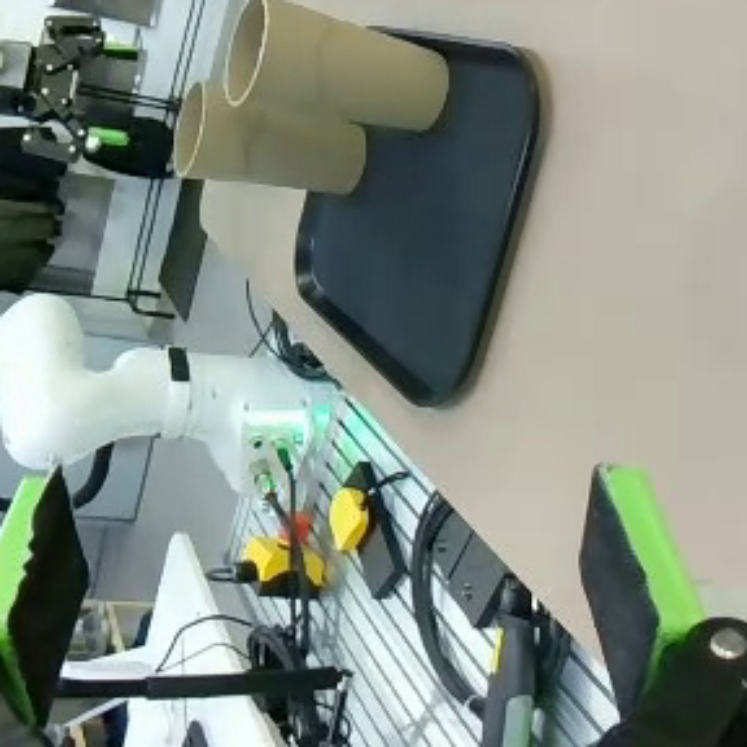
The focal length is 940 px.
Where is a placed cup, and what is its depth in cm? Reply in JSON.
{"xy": [299, 58], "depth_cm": 65.6}
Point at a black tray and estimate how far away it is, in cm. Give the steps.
Location: (403, 258)
Edge pixels: (370, 360), (462, 39)
Size in pixels = sqrt((462 - 370)^2 + (360 - 39)^2) = 334 px
Actual size ≈ 26.4 cm
Depth = focal length * actual size / size in pixels = 940 * 26.4 / 334 = 74.3 cm
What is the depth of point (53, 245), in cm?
432.3
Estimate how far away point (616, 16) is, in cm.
54.2
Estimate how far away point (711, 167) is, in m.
0.46
